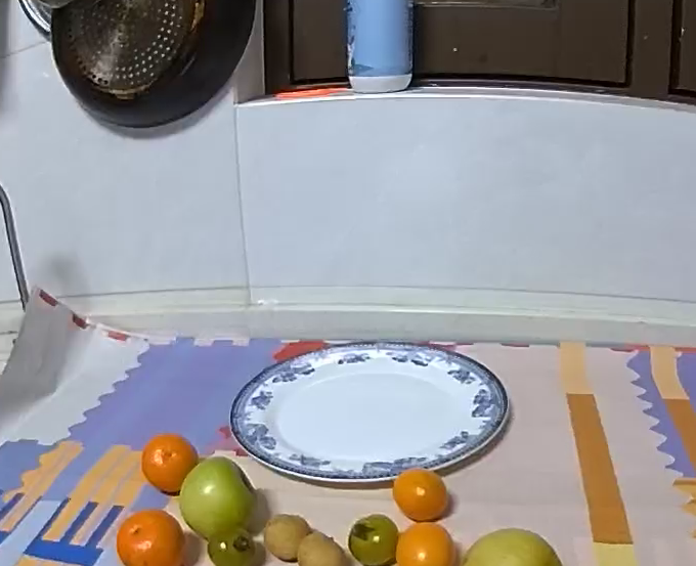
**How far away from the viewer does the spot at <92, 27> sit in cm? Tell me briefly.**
53 centimetres from the camera.

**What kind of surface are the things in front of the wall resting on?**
They are on a colourful patterned covering.

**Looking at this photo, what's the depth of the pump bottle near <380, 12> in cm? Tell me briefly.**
Around 53 centimetres.

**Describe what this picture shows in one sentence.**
An empty oval plate with a blue patterned rim sits behind an assortment of round fruit, with a dark pan and a blue bottle in the background.

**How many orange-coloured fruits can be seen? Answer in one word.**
Four

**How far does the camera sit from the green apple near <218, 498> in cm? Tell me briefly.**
34 centimetres.

